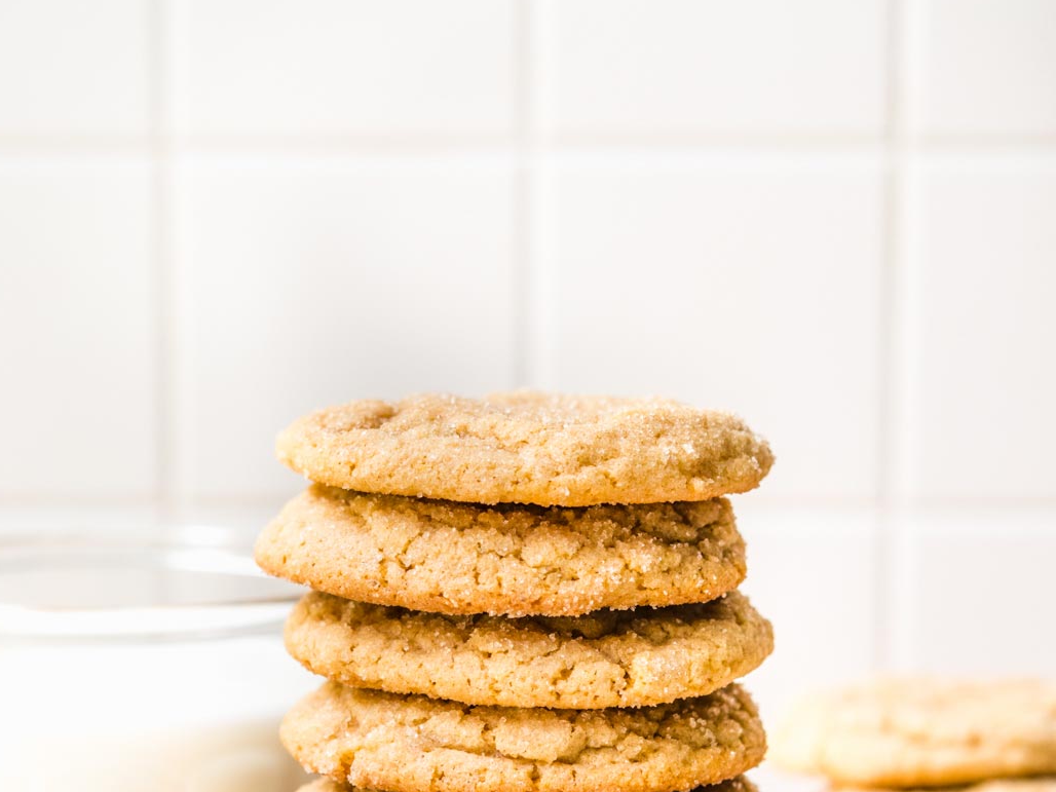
[request] How far does the cookie at (528, 449) lie from the point of view of this shot?
[reply] approx. 41.5 centimetres
[request] Distance of the surface at (340, 499) from camera < 90 centimetres?
[reply] yes
[request] Camera-to-surface at (705, 595) range?
[reply] approx. 42.3 centimetres
